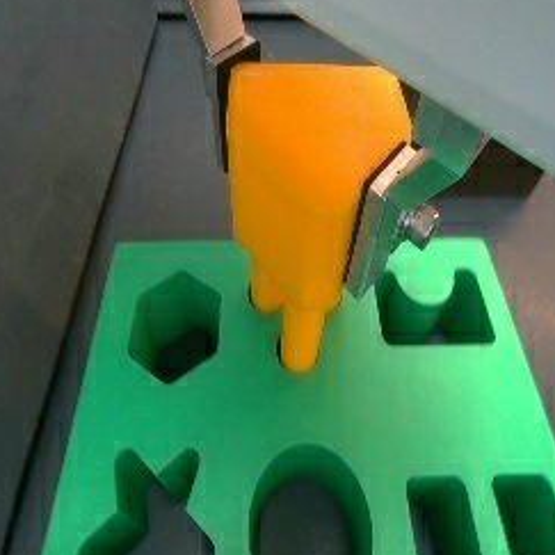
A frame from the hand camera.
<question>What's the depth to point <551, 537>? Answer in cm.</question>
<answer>Around 16.2 cm</answer>
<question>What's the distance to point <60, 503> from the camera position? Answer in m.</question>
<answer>Around 0.155 m</answer>
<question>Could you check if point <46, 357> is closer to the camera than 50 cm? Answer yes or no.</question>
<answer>Yes</answer>
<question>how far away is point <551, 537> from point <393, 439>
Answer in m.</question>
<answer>Around 0.075 m</answer>
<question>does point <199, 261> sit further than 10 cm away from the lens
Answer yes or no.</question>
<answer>Yes</answer>
